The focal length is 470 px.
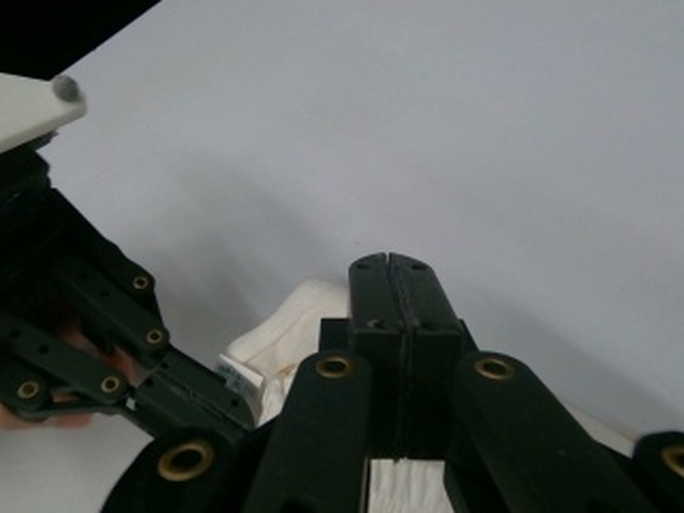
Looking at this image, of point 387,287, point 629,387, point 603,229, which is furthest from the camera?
point 603,229

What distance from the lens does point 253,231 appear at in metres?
0.25

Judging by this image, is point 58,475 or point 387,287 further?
point 58,475

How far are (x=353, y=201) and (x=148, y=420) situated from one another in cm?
14.3

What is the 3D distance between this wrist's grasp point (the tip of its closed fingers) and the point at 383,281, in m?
0.02

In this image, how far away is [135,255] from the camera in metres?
0.27

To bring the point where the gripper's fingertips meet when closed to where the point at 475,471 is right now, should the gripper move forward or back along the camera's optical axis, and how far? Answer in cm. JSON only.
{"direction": "back", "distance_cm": 4.7}

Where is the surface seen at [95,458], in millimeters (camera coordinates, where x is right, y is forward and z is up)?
(-114, 212, -93)

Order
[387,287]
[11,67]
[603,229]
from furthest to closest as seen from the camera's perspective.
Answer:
[11,67] → [603,229] → [387,287]

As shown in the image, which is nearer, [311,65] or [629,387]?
[629,387]

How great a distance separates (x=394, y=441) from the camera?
0.08 m

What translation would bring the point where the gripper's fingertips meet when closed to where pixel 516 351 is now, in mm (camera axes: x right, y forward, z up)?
(59, 66, -30)

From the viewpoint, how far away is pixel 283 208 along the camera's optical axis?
0.844ft

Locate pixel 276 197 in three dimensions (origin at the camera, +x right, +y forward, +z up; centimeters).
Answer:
(-3.7, 26.3, 3.3)

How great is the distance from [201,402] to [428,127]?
0.19 metres

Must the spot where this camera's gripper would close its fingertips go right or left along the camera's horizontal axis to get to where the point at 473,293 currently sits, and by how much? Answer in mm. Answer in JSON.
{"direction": "right", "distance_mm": 47}

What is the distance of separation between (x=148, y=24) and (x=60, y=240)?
376 mm

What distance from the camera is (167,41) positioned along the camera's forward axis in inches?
16.55

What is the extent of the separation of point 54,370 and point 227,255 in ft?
0.38

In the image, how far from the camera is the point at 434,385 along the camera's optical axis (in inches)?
2.98

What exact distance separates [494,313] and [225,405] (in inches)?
4.32

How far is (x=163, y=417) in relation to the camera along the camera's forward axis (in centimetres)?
15.0

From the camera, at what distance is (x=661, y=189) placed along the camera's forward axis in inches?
7.75

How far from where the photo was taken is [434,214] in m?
0.23

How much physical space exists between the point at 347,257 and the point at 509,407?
169 mm

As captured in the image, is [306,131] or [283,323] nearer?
[283,323]

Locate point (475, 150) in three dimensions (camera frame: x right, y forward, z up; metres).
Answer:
(0.069, 0.240, 0.055)
